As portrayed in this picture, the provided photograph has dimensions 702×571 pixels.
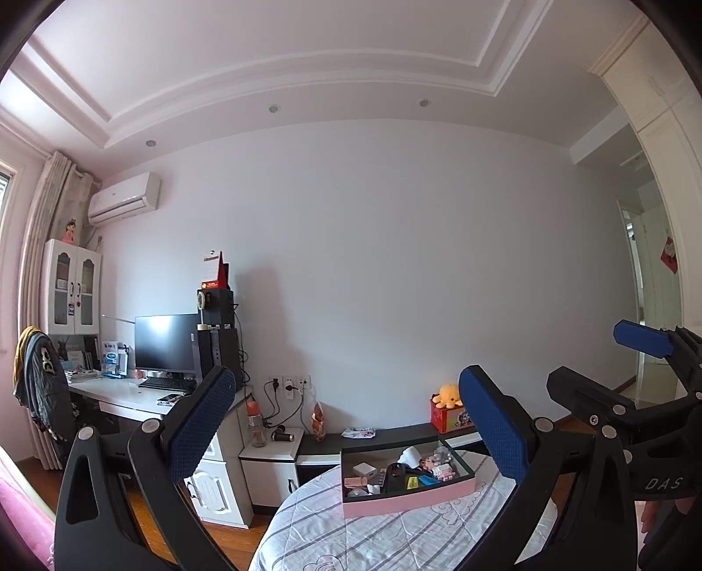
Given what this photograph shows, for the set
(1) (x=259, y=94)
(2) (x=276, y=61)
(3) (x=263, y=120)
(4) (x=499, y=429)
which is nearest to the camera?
(4) (x=499, y=429)

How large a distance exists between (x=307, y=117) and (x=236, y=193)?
0.786m

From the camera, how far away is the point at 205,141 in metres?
1.789

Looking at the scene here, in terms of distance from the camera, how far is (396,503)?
1.335ft

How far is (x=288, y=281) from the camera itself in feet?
5.373

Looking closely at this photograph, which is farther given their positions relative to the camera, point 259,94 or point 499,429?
point 259,94

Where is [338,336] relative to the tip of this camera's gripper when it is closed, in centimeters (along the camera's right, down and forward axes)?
(-3.5, 24.6, 146.7)

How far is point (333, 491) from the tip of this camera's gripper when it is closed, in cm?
57.0

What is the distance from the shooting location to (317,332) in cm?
159.9

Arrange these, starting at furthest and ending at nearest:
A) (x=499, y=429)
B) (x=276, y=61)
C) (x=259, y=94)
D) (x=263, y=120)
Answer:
(x=263, y=120)
(x=259, y=94)
(x=276, y=61)
(x=499, y=429)

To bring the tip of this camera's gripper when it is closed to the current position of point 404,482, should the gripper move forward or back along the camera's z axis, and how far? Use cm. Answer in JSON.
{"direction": "forward", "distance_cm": 36.3}

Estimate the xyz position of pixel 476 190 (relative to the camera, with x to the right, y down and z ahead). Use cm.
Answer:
(98.0, -73.5, 175.4)

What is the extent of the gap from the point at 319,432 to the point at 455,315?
1.100m

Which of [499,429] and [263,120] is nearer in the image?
[499,429]

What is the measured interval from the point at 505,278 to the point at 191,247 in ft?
7.264

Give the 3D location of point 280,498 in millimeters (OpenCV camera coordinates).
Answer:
(-344, 1118, 1098)

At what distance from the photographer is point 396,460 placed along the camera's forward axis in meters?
0.621

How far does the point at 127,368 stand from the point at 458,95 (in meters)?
3.184

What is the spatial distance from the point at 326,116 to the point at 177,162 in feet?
4.230

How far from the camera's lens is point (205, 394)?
8.5 centimetres

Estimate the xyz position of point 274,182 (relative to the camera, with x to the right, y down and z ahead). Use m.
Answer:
(-0.486, -0.742, 1.733)

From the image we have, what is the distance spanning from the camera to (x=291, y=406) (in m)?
1.516

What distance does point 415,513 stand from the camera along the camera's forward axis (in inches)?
15.28

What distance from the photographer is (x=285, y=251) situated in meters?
1.664

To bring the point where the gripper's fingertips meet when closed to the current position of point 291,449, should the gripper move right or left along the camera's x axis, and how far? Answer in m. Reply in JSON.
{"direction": "left", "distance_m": 0.276}

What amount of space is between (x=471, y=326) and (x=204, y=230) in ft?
6.322

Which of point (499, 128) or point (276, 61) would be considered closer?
point (276, 61)
